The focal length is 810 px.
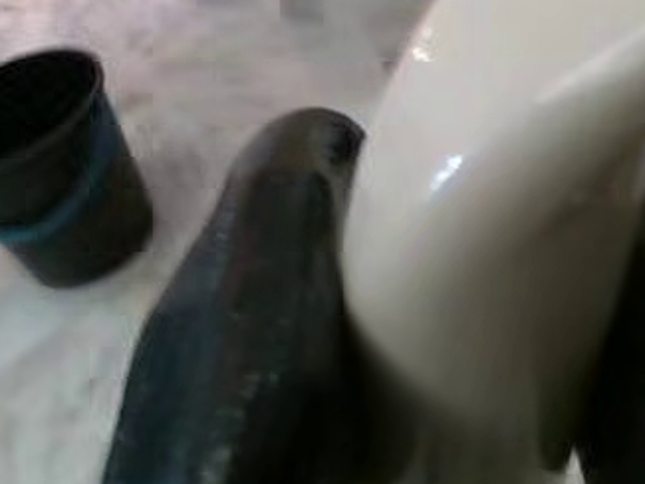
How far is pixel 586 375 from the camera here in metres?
0.068

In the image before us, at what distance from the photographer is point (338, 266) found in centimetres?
6.7

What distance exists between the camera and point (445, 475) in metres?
0.070

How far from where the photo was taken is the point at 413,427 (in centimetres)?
6.7

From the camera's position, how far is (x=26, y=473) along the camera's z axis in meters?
1.028

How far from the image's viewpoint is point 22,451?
1052mm

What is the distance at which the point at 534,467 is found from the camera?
2.95 inches

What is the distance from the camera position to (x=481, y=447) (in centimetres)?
6.8
